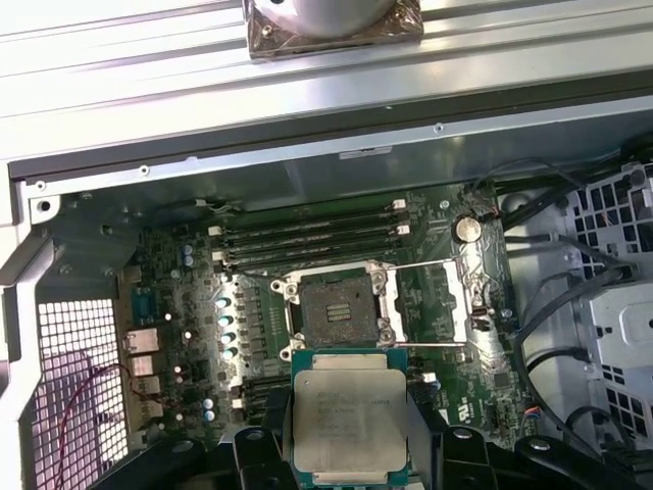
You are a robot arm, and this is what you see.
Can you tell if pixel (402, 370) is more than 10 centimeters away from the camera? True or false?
true

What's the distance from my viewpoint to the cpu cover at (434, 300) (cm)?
32.7 centimeters

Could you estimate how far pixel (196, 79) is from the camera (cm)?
35.3 centimeters

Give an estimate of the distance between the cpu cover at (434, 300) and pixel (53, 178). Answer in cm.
26.7 centimeters

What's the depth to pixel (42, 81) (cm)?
32.5 centimeters

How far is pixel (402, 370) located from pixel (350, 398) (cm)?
2.4 centimeters

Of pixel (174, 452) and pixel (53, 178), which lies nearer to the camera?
pixel (174, 452)

